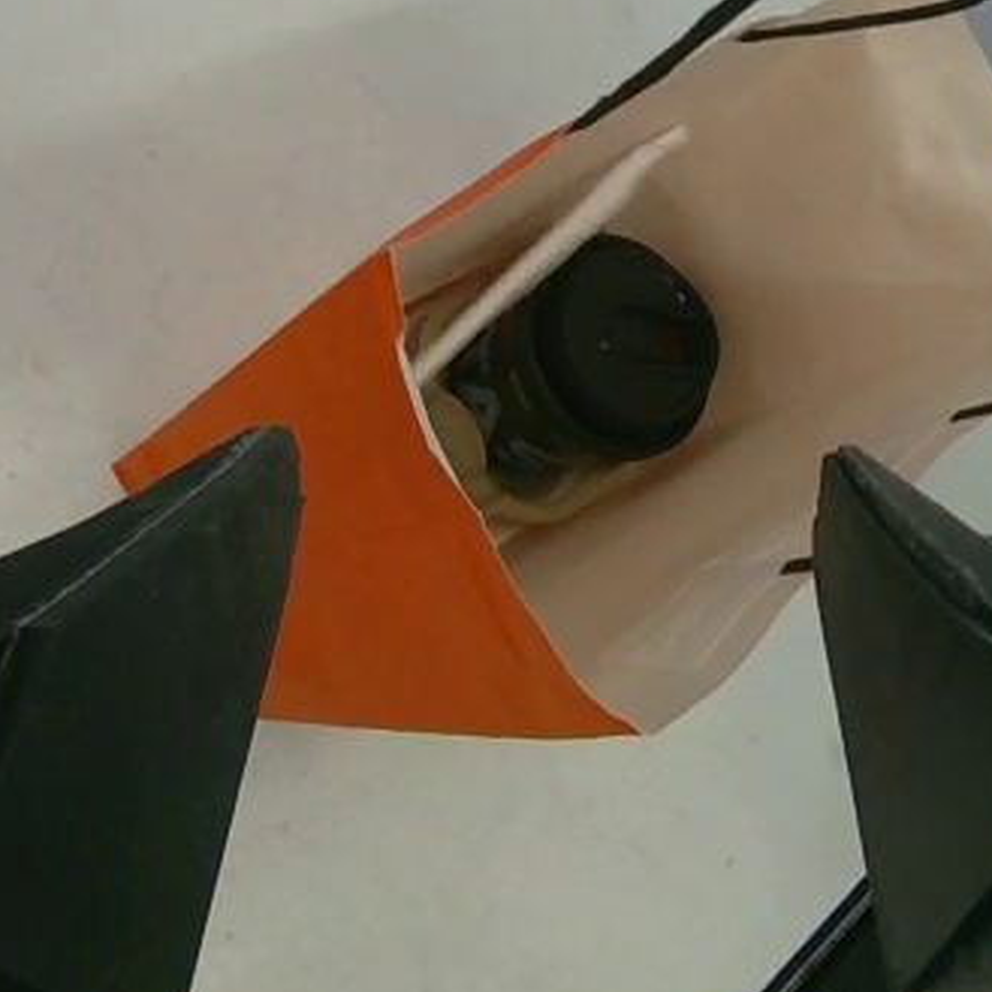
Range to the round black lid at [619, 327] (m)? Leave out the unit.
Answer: 0.449
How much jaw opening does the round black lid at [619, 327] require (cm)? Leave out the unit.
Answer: 8.1
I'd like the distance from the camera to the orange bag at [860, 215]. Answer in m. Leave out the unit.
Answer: 0.403
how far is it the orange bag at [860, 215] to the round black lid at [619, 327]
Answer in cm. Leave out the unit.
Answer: 10.0
